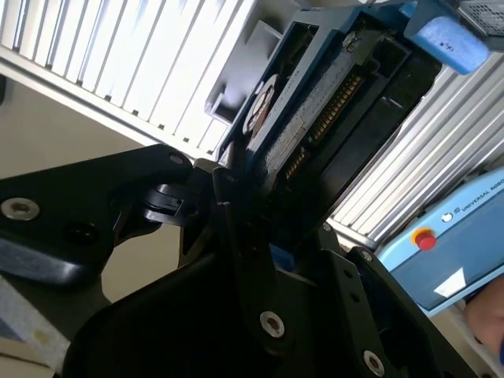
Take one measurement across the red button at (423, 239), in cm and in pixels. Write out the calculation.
Actual size ≈ 3.0 cm
Edges: (418, 234), (431, 247)
Size in the image = √((431 − 418)² + (247 − 234)²) = 18 px
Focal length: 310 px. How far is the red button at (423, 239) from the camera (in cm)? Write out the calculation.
Depth = focal length × actual size ÷ size in the image = 310 × 3.0 ÷ 18 = 51.7 cm
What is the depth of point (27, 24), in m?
0.387
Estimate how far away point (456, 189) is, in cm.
48.5
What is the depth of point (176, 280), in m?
0.075
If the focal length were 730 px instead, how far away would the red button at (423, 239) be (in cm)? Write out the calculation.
Depth = focal length × actual size ÷ size in the image = 730 × 3.0 ÷ 18 = 121.7 cm
